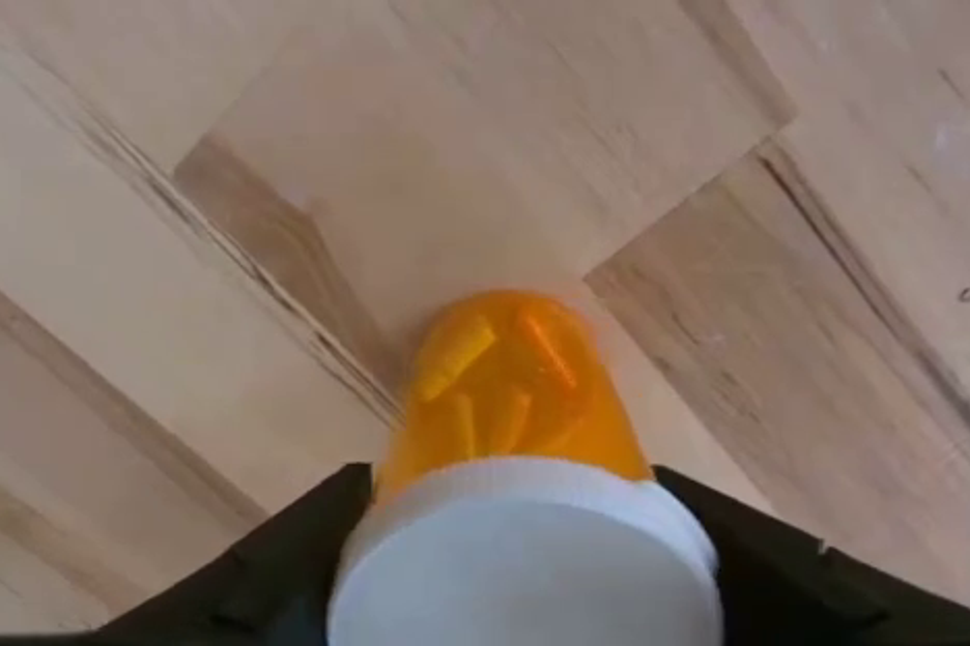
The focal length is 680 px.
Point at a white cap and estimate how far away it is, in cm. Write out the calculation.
Pixel: (525, 609)
Edge pixels: (332, 601), (718, 601)
Size in pixels = 718 − 332 = 386 px
Physical size ≈ 4.3 cm
Depth = focal length × physical size ÷ size in pixels = 680 × 4.3 ÷ 386 = 7.6 cm
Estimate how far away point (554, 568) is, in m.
0.073
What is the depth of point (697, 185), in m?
0.116
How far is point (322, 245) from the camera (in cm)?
12.6
